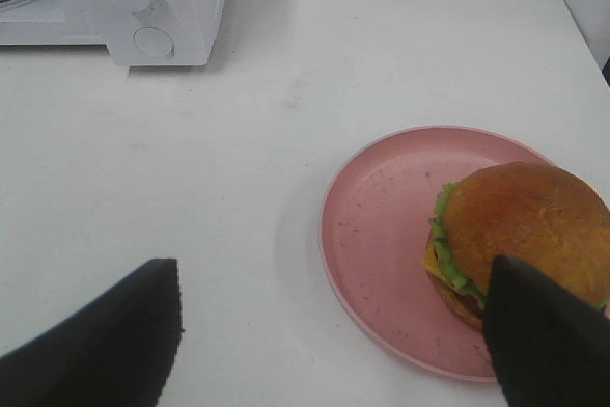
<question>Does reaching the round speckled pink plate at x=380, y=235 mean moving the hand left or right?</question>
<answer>right</answer>
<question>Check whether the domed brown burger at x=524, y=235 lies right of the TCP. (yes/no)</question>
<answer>Yes</answer>
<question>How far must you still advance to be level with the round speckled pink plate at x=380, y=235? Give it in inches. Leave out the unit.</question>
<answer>9.8</answer>
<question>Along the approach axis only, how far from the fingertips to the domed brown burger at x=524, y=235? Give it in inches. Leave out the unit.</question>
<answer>6.3</answer>
